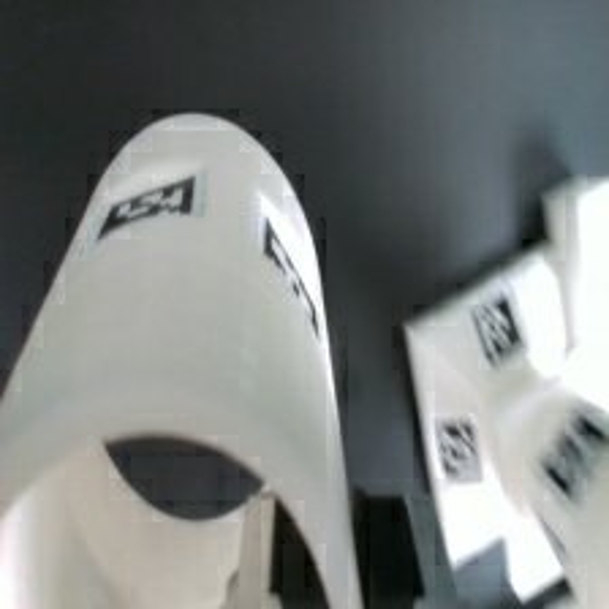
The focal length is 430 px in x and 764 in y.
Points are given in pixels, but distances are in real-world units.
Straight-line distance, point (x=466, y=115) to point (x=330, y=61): 8.0 cm.
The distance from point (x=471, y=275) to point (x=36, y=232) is 24.4 cm.
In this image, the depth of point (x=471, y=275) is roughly 25.6 cm.
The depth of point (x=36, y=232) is 23.0 cm.
